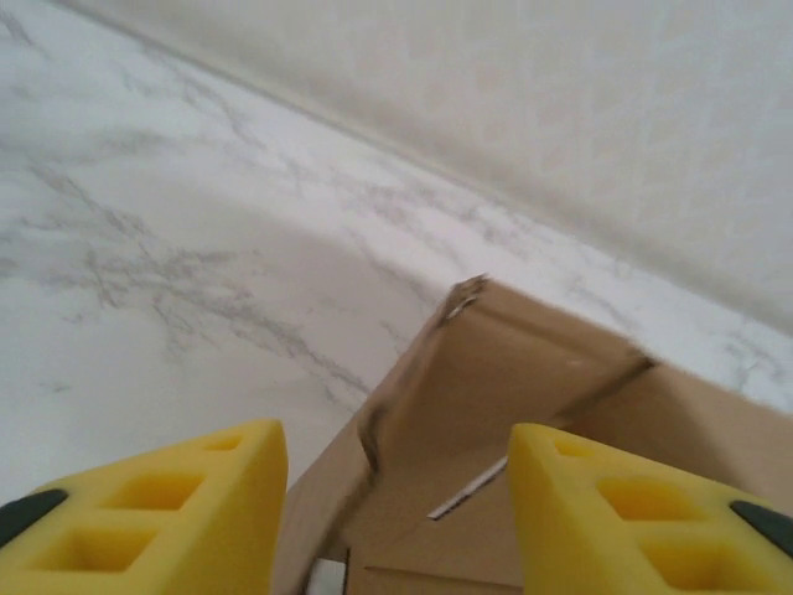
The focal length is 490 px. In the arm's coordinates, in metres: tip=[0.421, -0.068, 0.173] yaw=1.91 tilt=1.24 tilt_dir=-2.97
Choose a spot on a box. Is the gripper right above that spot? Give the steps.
Box: at (499, 360)
Where the gripper would land: (235, 573)
Offset right in the picture ~ 0.029 m
Offset up in the picture ~ 0.029 m
Picture right, in the arm's axes = (cos(yaw), sin(yaw)) = (cos(1.91), sin(1.91)) = (-0.333, 0.943)
Picture up, in the arm's axes = (-sin(yaw), cos(yaw)) = (-0.943, -0.333)
Move = offset right * picture right + offset up * picture up = 0.029 * (-0.333, 0.943) + 0.029 * (-0.943, -0.333) = (-0.037, 0.018) m
Target = tip + move = (0.421, -0.068) + (-0.037, 0.018) = (0.384, -0.050) m
Distance to move = sqrt((-0.037)**2 + 0.018**2) = 0.041 m
Lined up (within 0.02 m)? 0.041 >= 0.02, so no
